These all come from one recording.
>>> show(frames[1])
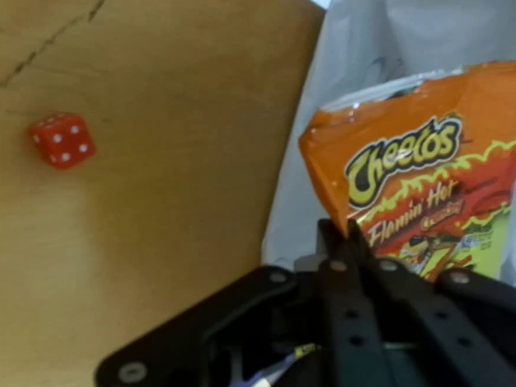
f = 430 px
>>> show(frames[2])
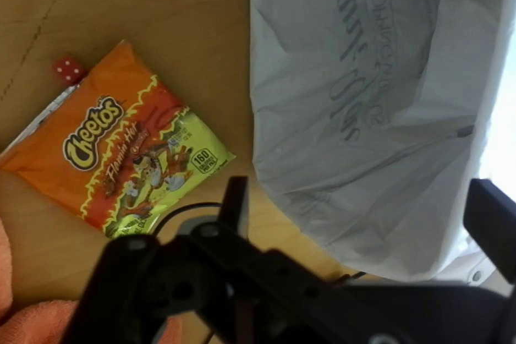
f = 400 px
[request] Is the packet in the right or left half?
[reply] left
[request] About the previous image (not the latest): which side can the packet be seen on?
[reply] right
